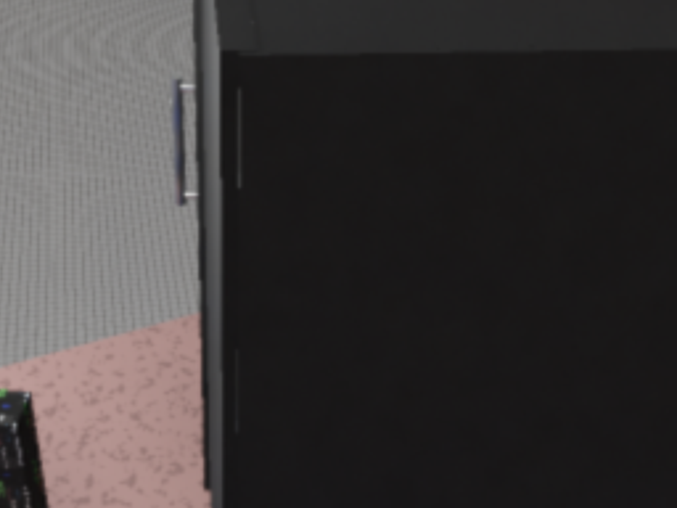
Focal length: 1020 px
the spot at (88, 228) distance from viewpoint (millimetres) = 2754
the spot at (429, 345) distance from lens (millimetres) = 516
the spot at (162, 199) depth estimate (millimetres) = 2892
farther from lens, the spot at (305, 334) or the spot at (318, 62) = spot at (305, 334)
